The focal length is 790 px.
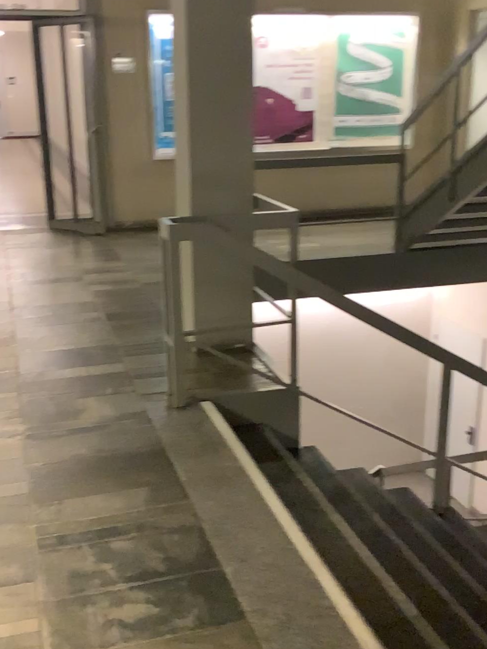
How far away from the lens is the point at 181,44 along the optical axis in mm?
4310

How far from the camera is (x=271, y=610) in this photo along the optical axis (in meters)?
2.34

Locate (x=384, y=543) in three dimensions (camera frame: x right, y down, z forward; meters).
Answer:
(0.58, 0.90, 3.29)

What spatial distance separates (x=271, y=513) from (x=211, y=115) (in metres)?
2.33

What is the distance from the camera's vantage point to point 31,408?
3.81 meters

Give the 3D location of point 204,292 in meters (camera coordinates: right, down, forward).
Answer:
(-0.22, -0.18, 4.42)

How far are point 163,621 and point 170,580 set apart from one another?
20cm

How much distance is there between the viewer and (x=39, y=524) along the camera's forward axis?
2.79 m

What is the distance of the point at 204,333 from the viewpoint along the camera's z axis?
14.4ft

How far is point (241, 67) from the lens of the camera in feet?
13.9

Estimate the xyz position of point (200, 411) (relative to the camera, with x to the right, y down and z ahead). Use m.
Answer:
(-0.20, 0.42, 3.78)

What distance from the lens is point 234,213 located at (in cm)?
445

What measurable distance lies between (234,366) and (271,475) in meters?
1.02

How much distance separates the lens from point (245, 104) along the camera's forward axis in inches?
170

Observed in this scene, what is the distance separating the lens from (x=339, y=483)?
3.86 metres
